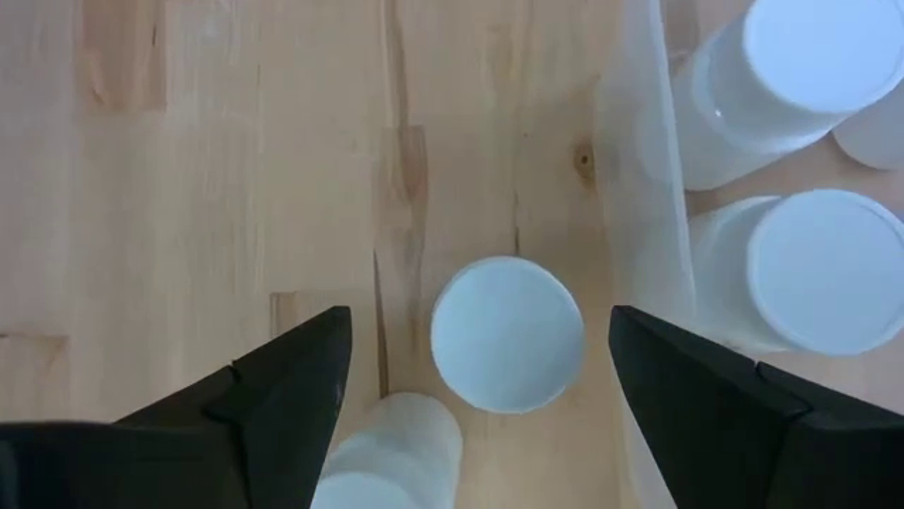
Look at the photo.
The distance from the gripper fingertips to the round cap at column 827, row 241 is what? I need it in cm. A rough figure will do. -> 7
